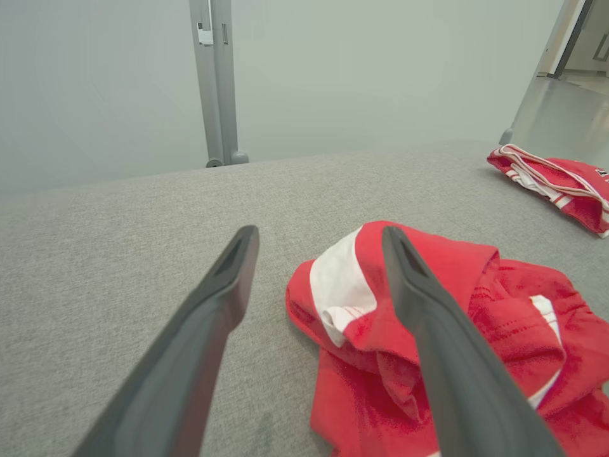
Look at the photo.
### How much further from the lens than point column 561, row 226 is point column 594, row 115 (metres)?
About 2.169 meters

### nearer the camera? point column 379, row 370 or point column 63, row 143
Point column 379, row 370

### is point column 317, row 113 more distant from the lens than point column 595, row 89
No

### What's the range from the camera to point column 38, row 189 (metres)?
About 0.594 meters

